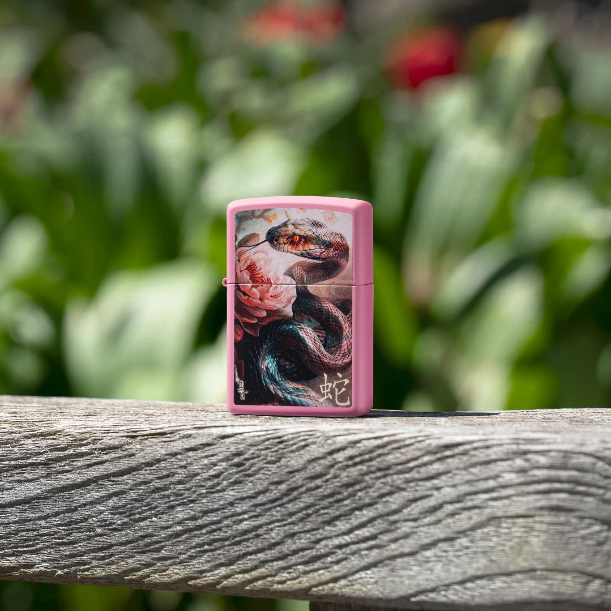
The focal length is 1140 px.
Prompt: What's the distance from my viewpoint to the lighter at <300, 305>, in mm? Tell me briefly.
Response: Maybe 299 mm.

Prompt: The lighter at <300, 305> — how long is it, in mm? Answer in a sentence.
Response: I make the lighter at <300, 305> about 57 mm.

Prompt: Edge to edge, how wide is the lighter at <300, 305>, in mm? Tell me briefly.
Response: Close to 38 mm.

